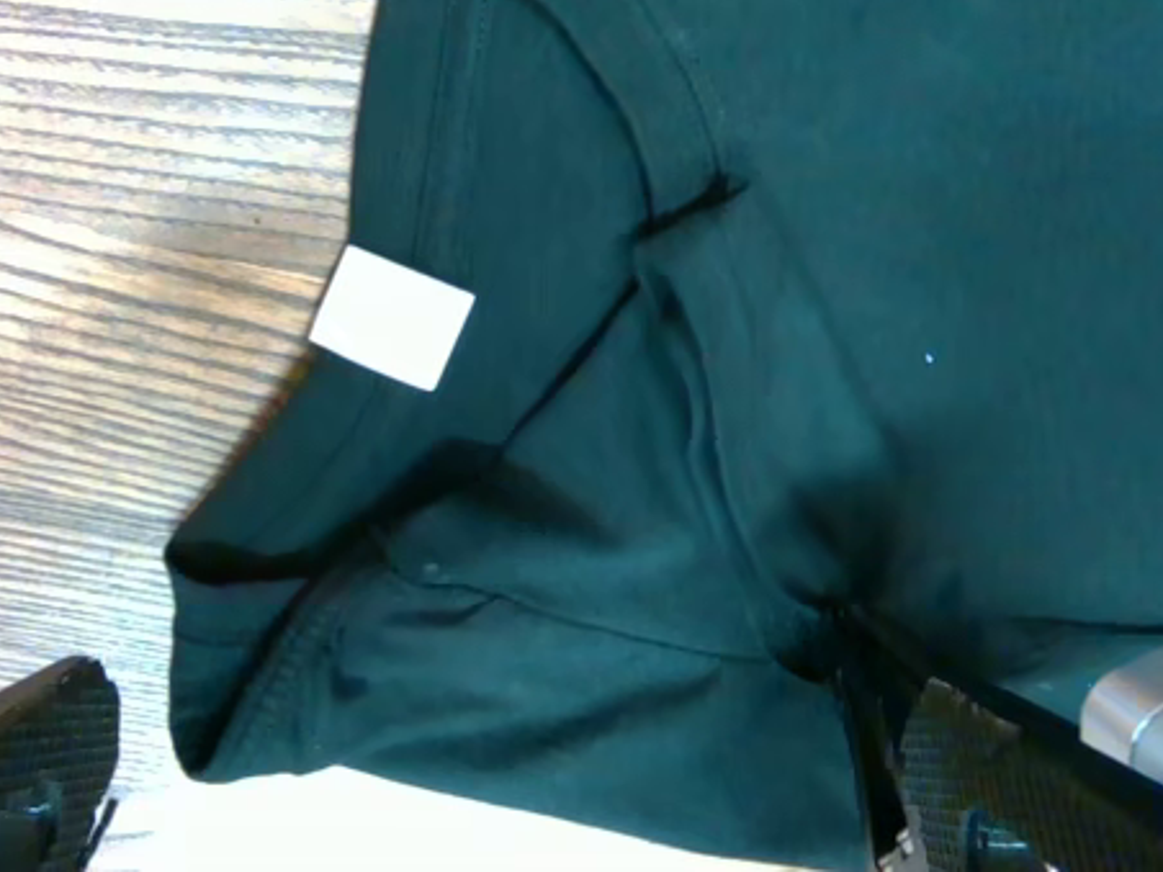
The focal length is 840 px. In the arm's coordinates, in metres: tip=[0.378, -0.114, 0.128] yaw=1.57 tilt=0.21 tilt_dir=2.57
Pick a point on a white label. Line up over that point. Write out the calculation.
White label: at (392, 320)
Spot straight below the gripper: (458, 396)
Error right in the image ≈ -0.016 m
Error up in the image ≈ 0.021 m
Image right, in the arm's axes = (cos(yaw), sin(yaw)) = (cos(1.57), sin(1.57)) = (0.001, 1.000)
Image up, in the arm's axes = (-sin(yaw), cos(yaw)) = (-1.000, 0.001)
Move = error right × image right + error up × image up = -0.016 × (0.001, 1.000) + 0.021 × (-1.000, 0.001) = (-0.021, -0.016) m
Goal = tip + move = (0.378, -0.114) + (-0.021, -0.016) = (0.357, -0.130) m
Distance to move = √((-0.021)² + (-0.016)²) = 0.026 m
Lined up to begin with (within 0.02 m)? 0.026 ≥ 0.02, so no
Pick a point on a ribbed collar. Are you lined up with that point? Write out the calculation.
Ribbed collar: at (683, 140)
Spot straight below the gripper: (458, 396)
Error right in the image ≈ 0.058 m
Error up in the image ≈ 0.066 m
Image right, in the arm's axes = (cos(yaw), sin(yaw)) = (cos(1.57), sin(1.57)) = (0.001, 1.000)
Image up, in the arm's axes = (-sin(yaw), cos(yaw)) = (-1.000, 0.001)
Move = error right × image right + error up × image up = 0.058 × (0.001, 1.000) + 0.066 × (-1.000, 0.001) = (-0.066, 0.058) m
Goal = tip + move = (0.378, -0.114) + (-0.066, 0.058) = (0.312, -0.056) m
Distance to move = √((-0.066)² + 0.058²) = 0.088 m
Lined up (within 0.02 m)? 0.088 ≥ 0.02, so no
